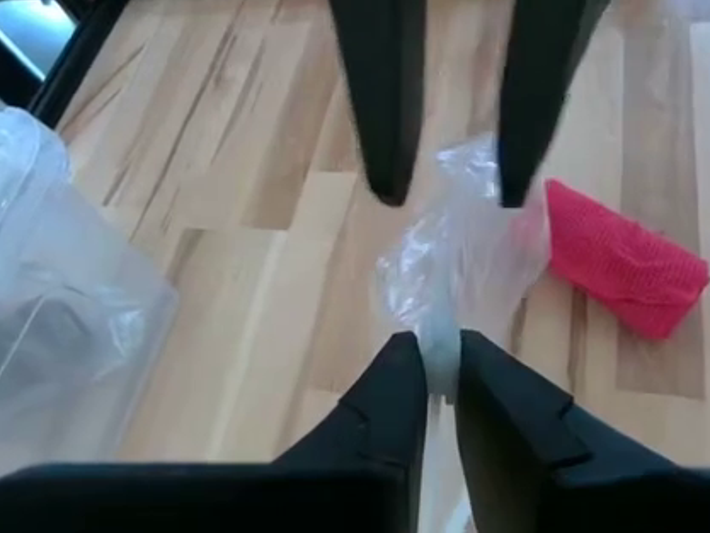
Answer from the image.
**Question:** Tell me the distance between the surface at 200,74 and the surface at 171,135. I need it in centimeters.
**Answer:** 7.1 cm

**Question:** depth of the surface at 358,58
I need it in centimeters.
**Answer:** 8.8 cm

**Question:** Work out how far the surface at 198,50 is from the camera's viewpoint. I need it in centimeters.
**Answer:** 52.6 cm

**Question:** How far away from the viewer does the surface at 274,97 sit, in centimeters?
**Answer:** 46.7 cm

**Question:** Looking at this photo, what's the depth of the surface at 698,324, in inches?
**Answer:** 11.7 in

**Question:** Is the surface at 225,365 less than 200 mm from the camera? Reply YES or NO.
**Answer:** NO

